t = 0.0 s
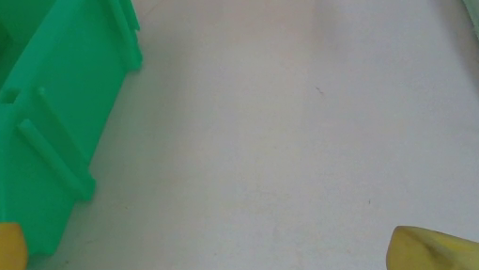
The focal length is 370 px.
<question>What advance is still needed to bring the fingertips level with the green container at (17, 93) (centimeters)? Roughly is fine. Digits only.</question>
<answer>5</answer>
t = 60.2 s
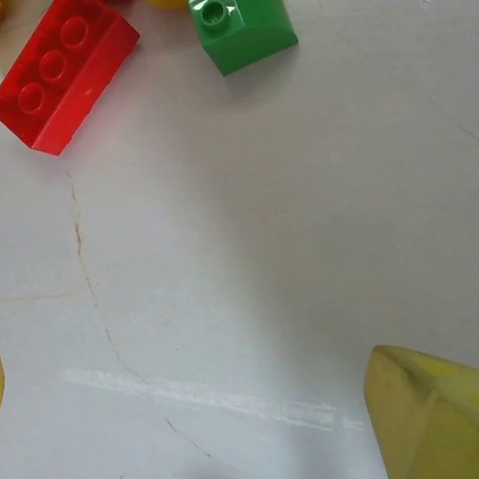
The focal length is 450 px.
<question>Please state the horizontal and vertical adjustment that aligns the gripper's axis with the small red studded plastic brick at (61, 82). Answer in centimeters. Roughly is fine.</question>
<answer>left: 5 / up: 4</answer>
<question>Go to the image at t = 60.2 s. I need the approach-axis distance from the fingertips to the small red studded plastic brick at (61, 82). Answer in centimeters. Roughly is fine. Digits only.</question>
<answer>11</answer>
